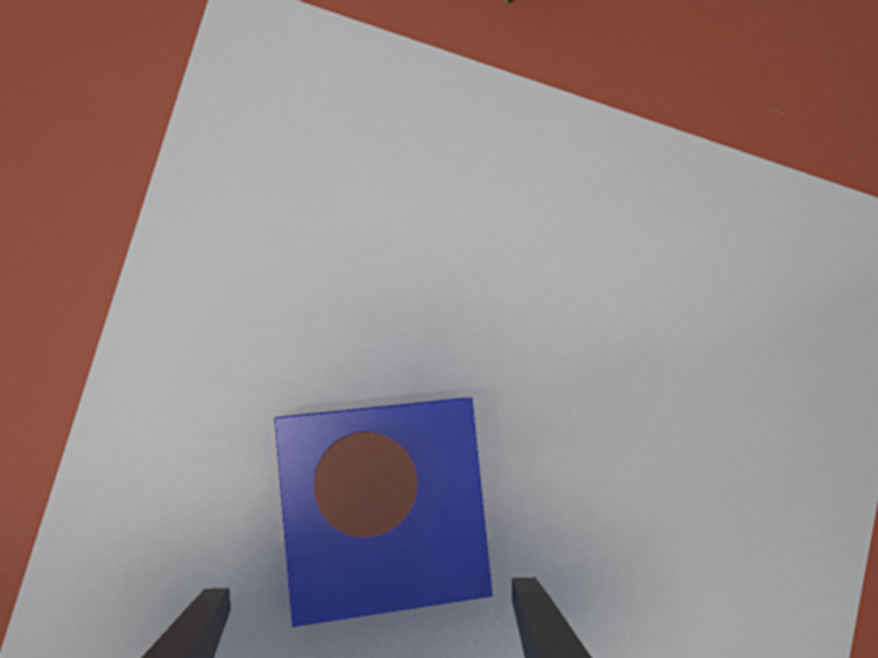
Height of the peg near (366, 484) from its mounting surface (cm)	0.8 cm
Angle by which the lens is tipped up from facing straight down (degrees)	12°
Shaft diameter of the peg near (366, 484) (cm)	4.2 cm
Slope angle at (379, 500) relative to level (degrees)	0°
